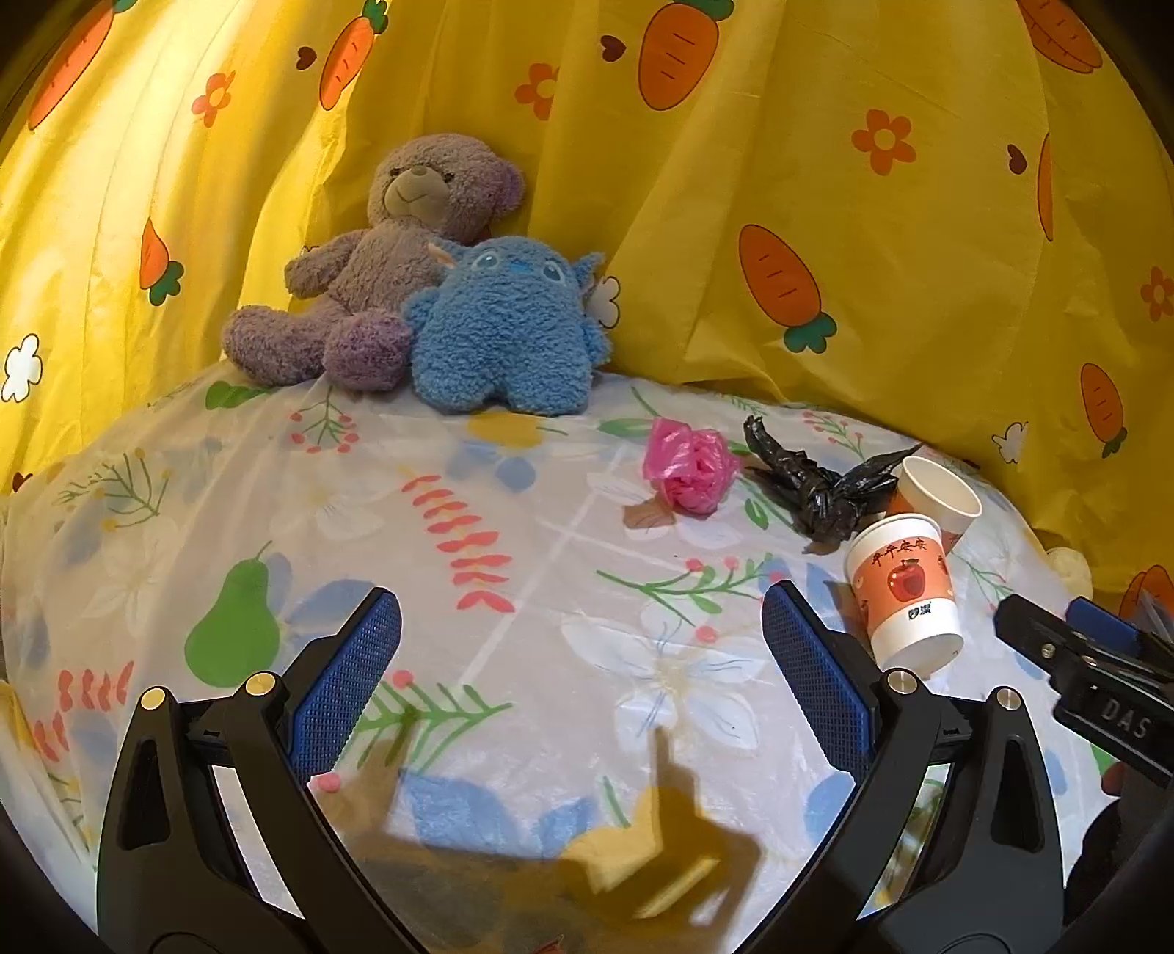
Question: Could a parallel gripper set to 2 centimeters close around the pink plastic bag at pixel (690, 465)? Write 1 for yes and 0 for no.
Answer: 0

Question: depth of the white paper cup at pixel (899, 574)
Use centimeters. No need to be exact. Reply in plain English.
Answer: Seen from the camera, the white paper cup at pixel (899, 574) lies at a depth of 19 centimeters.

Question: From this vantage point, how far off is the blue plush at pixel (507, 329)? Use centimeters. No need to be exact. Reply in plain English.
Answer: Looking through the camera, the blue plush at pixel (507, 329) is about 37 centimeters away.

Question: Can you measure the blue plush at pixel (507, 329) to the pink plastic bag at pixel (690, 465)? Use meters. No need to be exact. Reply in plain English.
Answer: The actual distance between the blue plush at pixel (507, 329) and the pink plastic bag at pixel (690, 465) is close to 0.21 meters.

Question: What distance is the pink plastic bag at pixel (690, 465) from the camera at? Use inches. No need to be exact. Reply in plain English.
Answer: The pink plastic bag at pixel (690, 465) appears at a camera distance of 10 inches.

